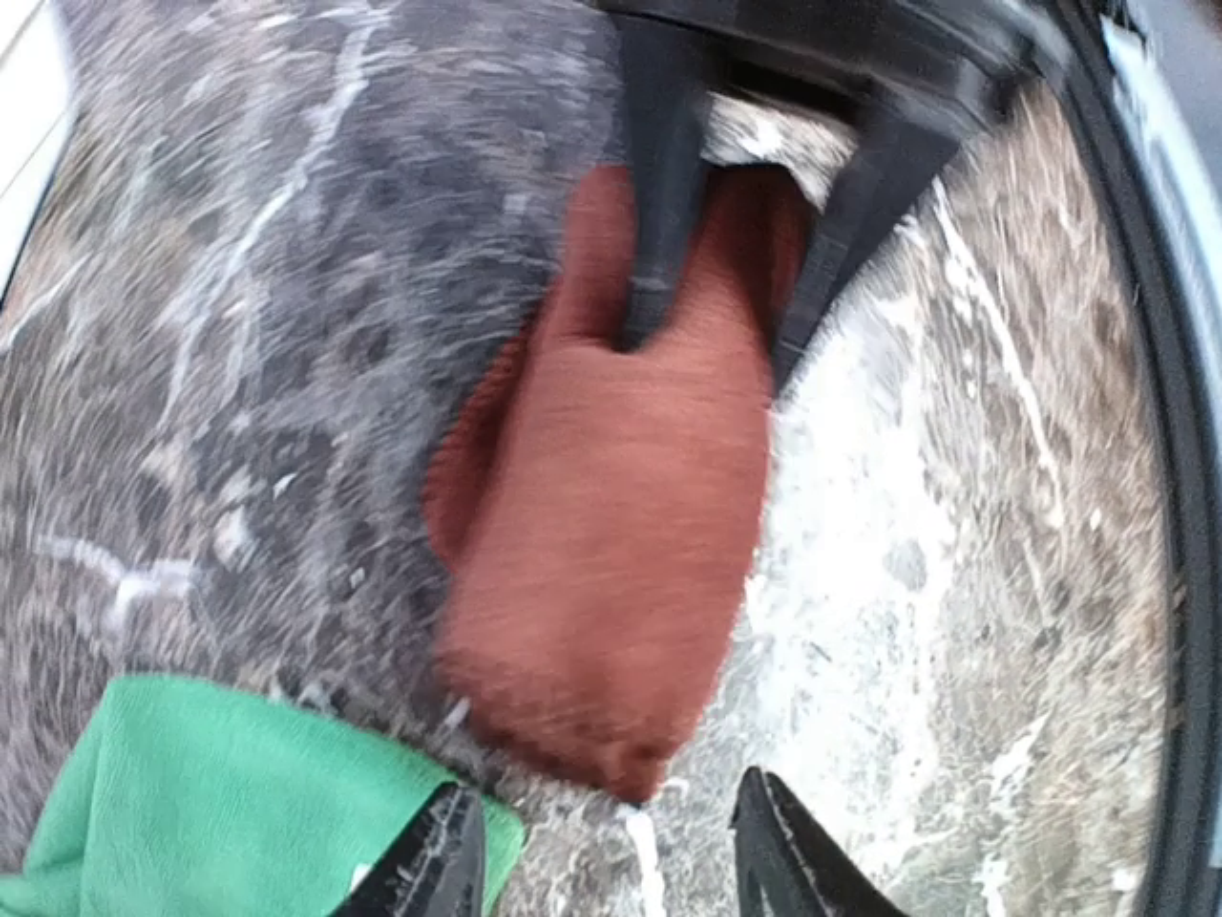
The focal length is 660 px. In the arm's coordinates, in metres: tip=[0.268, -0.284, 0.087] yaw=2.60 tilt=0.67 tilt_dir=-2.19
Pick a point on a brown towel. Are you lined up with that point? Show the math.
Brown towel: pixel (596, 486)
Spot straight below the gripper: (605, 786)
Gap right in the image ~ -0.001 m
Gap up in the image ~ 0.054 m
Image right, in the arm's axes = (cos(yaw), sin(yaw)) = (cos(2.60), sin(2.60)) = (-0.857, 0.516)
Image up, in the arm's axes = (-sin(yaw), cos(yaw)) = (-0.516, -0.857)
Move = gap right * image right + gap up * image up = -0.001 * (-0.857, 0.516) + 0.054 * (-0.516, -0.857) = (-0.027, -0.047) m
Goal = tip + move = (0.268, -0.284) + (-0.027, -0.047) = (0.241, -0.331) m
Distance to move = sqrt((-0.027)**2 + (-0.047)**2) = 0.054 m
Lined up (within 0.02 m)? 0.054 >= 0.02, so no
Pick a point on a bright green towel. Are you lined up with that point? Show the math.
Bright green towel: pixel (205, 801)
Spot straight below the gripper: (605, 786)
Gap right in the image ~ -0.107 m
Gap up in the image ~ -0.024 m
Image right, in the arm's axes = (cos(yaw), sin(yaw)) = (cos(2.60), sin(2.60)) = (-0.857, 0.516)
Image up, in the arm's axes = (-sin(yaw), cos(yaw)) = (-0.516, -0.857)
Move = gap right * image right + gap up * image up = -0.107 * (-0.857, 0.516) + (-0.024) * (-0.516, -0.857) = (0.104, -0.035) m
Goal = tip + move = (0.268, -0.284) + (0.104, -0.035) = (0.372, -0.319) m
Distance to move = sqrt(0.104**2 + (-0.035)**2) = 0.110 m
Lined up (within 0.02 m)? 0.110 >= 0.02, so no
